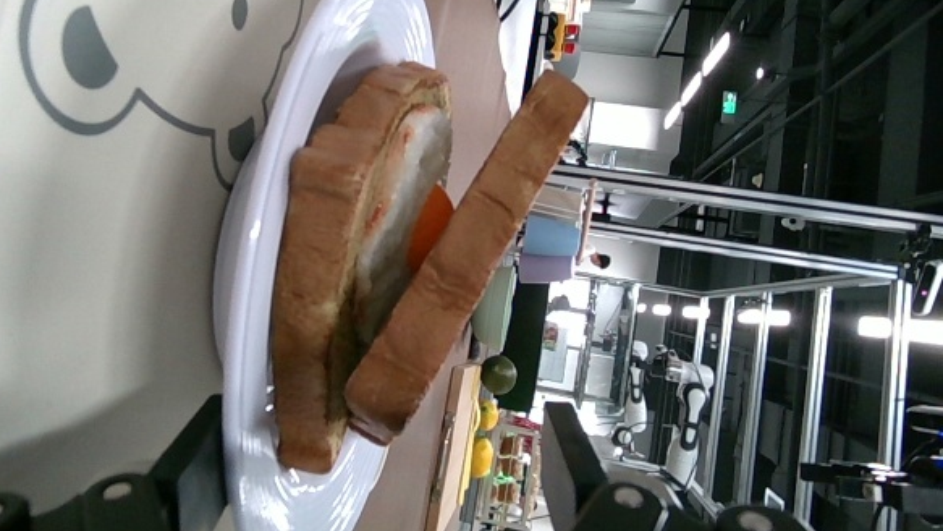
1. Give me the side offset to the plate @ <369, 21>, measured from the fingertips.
Left: 9 millimetres.
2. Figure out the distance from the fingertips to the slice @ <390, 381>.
16 millimetres.
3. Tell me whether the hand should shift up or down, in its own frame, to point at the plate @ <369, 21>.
Up.
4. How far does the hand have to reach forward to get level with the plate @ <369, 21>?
48 millimetres.
